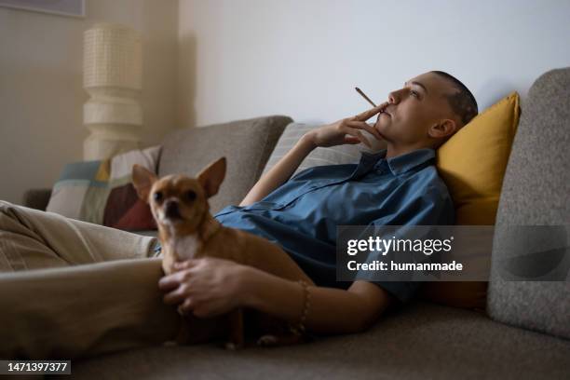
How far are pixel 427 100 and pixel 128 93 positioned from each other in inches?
82.7

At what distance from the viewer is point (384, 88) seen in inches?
71.3

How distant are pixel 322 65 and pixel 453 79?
0.88m

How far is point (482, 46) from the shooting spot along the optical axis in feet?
4.83

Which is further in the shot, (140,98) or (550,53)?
(140,98)

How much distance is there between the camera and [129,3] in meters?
3.23

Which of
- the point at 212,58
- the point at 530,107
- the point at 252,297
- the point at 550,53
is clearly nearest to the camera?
the point at 252,297

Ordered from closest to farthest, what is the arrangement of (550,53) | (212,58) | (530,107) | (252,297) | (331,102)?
1. (252,297)
2. (530,107)
3. (550,53)
4. (331,102)
5. (212,58)

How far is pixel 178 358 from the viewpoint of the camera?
790 mm

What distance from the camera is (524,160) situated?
1002 millimetres

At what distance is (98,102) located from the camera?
9.46 ft

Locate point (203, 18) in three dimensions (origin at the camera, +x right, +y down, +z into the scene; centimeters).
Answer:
(-48, -102, 312)

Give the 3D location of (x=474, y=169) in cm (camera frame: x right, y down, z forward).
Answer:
(41, -4, 114)

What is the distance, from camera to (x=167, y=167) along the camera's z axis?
2568 millimetres

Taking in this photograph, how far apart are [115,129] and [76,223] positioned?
187cm

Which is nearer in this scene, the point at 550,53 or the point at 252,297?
the point at 252,297

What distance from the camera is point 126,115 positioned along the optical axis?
2918mm

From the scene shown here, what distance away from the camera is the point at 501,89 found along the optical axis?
56.1 inches

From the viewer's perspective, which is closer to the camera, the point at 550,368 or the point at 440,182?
the point at 550,368

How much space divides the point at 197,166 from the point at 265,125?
0.41m

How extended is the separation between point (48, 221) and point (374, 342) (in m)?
0.72

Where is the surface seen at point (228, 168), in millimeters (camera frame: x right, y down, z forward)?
(-227, -88, 2123)

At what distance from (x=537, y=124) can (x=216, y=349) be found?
718 mm
